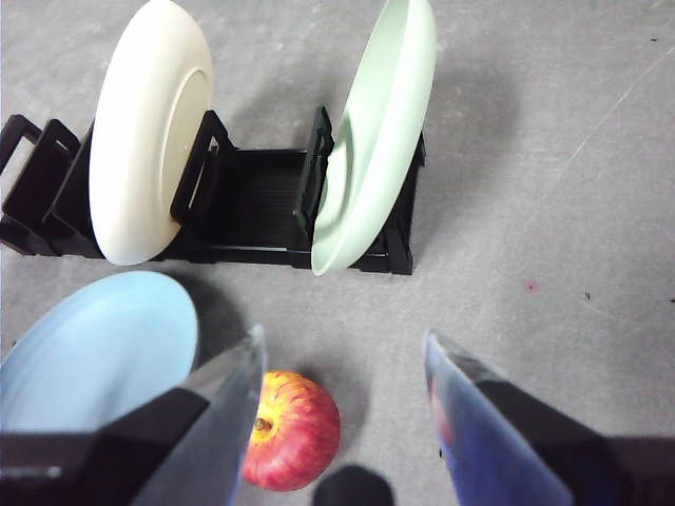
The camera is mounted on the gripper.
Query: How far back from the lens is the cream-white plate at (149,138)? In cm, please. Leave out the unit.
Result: 28.9
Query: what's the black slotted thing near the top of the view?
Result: it's a dish rack.
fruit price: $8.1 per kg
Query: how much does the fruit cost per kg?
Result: the fruit costs $8.1 per kg.
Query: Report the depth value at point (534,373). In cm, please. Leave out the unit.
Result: 31.6
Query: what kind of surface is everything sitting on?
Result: a plain grey, scuffed surface
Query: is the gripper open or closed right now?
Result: open
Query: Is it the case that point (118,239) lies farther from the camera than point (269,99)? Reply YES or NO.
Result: NO
